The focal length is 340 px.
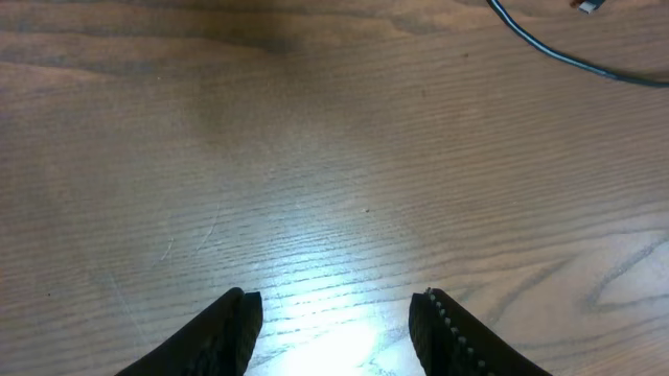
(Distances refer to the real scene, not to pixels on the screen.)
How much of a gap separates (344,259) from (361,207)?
0.037 metres

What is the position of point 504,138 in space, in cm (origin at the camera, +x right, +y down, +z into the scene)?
(11.7, -3.5, 23.8)

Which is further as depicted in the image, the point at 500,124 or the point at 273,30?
the point at 500,124

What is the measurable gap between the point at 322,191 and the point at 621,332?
29.4 cm

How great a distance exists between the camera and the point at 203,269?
0.207m

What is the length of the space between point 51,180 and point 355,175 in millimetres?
171

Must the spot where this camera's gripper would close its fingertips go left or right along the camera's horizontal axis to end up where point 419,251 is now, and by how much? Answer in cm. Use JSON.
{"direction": "right", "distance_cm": 5.8}

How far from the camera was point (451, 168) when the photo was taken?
232 millimetres

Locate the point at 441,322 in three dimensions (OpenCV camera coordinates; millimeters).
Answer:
(24, 31, 78)

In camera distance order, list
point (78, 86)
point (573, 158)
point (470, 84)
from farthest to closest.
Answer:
point (573, 158)
point (470, 84)
point (78, 86)

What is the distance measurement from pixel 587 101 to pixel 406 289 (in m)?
0.193

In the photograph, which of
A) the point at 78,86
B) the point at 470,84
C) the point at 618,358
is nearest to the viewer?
the point at 78,86

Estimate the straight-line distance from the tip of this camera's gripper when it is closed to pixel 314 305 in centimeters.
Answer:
13.9

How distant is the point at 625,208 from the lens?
271 mm

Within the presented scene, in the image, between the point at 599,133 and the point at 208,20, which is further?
the point at 599,133

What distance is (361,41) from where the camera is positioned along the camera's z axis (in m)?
0.206

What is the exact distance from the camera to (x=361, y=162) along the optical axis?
21.8 cm

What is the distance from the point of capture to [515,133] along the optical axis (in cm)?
23.9

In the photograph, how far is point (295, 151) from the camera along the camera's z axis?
0.683 feet

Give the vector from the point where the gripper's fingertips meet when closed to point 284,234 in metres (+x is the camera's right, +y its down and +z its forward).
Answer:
(-0.032, -0.005, 0.119)

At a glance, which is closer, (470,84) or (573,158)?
(470,84)

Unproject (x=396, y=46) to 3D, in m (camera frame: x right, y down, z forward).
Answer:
(0.037, -0.089, 0.212)

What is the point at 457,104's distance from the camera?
226mm

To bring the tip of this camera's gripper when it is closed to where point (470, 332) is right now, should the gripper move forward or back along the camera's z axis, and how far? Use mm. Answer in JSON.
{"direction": "back", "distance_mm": 26}

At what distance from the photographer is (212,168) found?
199mm

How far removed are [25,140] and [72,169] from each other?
2.5 cm

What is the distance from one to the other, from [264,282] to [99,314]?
0.097m
